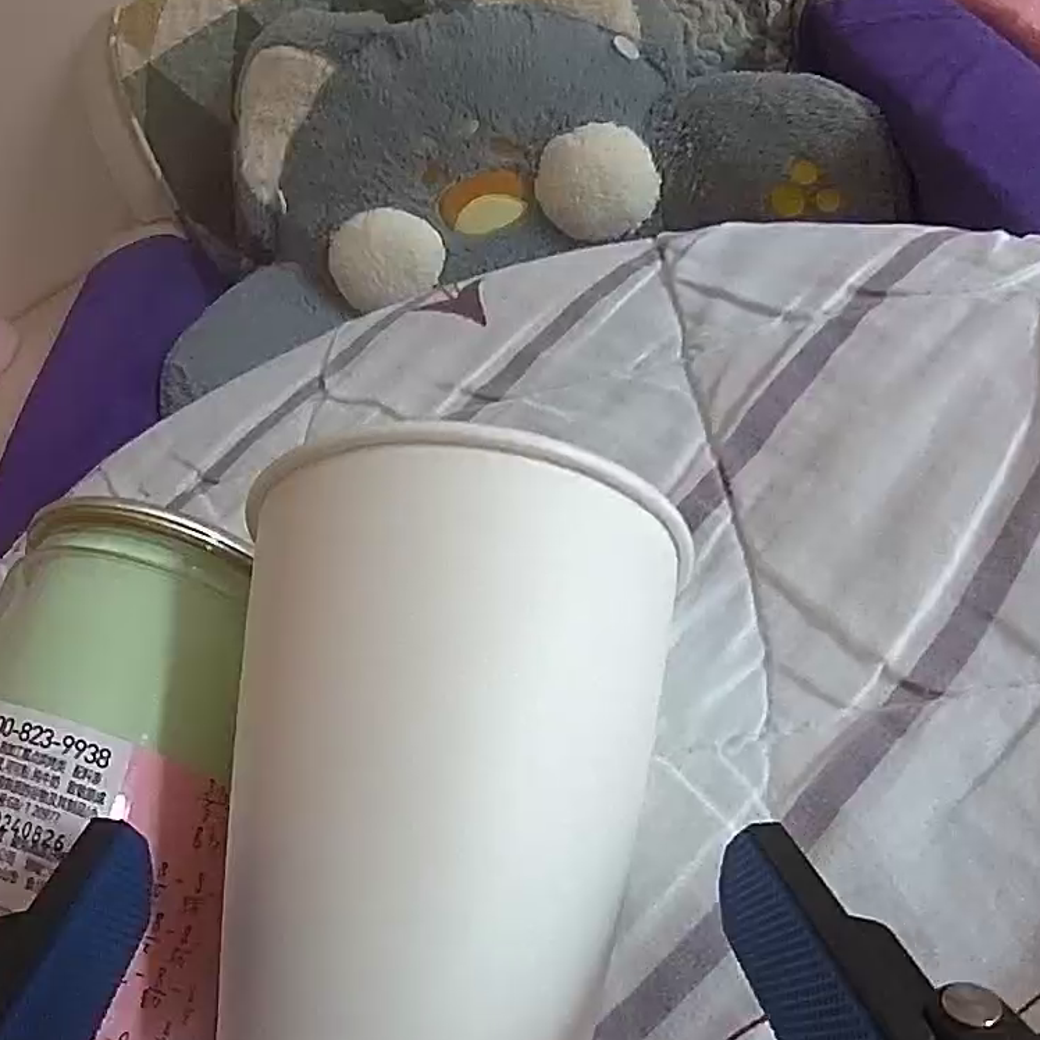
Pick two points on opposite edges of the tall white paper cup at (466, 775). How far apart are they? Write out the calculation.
Real size ~ 5.7 cm
Endpoints: (234, 762), (642, 786)
Size in pixels = sqrt((642 - 234)**2 + (786 - 762)**2) = 409 px
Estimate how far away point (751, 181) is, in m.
0.518
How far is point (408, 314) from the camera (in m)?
0.251
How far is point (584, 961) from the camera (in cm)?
10.8
